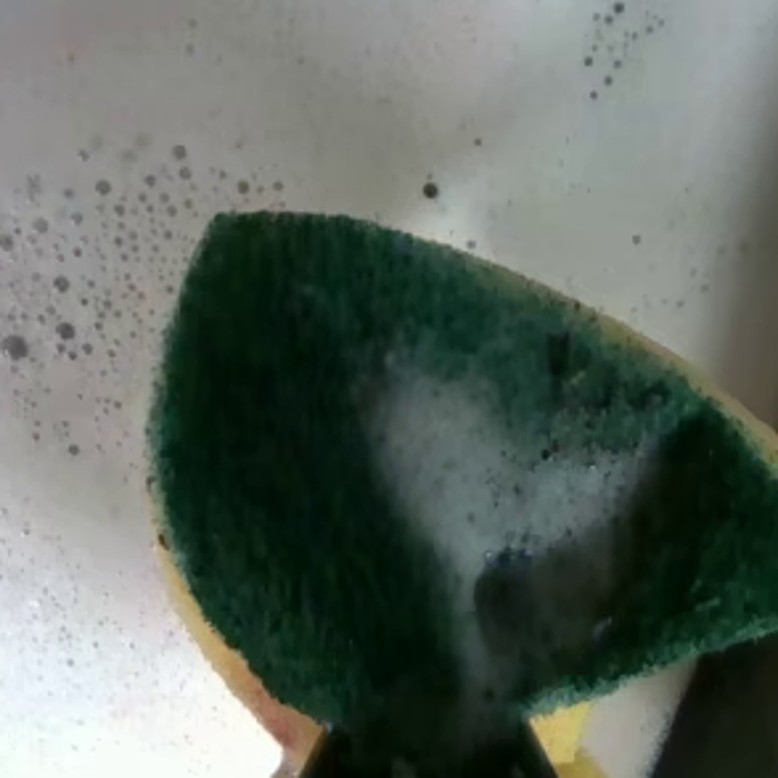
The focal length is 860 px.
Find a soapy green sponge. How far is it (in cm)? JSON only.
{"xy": [482, 517], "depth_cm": 8.4}
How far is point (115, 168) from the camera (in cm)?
13.5
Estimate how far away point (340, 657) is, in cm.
8.1
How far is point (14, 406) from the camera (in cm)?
14.1
